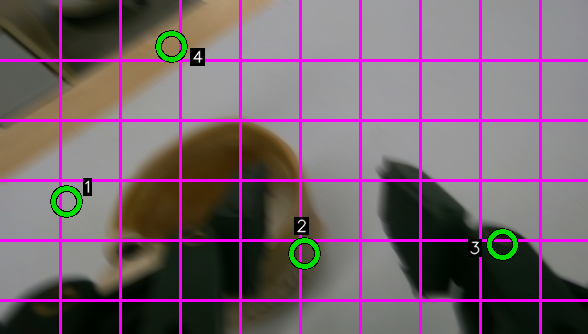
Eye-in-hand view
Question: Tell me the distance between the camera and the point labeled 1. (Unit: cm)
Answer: About 22.2cm

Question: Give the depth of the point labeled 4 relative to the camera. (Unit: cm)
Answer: About 31.7cm

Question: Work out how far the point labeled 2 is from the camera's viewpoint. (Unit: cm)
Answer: About 13.6cm

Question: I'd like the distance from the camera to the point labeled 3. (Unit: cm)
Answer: About 6.5cm

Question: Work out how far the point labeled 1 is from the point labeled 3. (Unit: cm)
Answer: About 26.5cm

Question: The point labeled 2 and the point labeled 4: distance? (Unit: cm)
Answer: About 28.0cm

